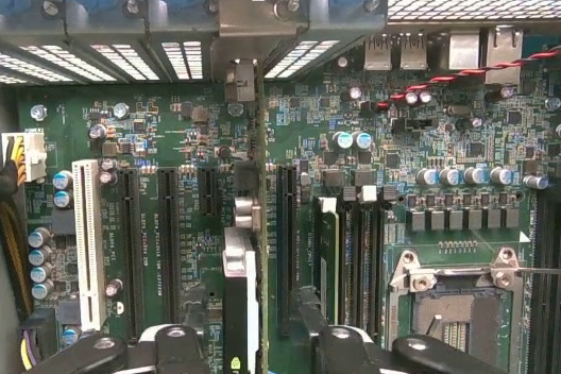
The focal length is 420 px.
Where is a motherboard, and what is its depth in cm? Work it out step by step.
Location: (397, 205)
Edges: (31, 255), (535, 211)
Size in the image = sqrt((535 - 31)^2 + (255 - 211)^2) = 506 px
Actual size: about 27.1 cm
Depth = focal length * actual size / size in the image = 420 * 27.1 / 506 = 22.5 cm
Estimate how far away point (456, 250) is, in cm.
22.8
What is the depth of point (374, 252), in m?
0.223
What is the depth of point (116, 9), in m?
0.104
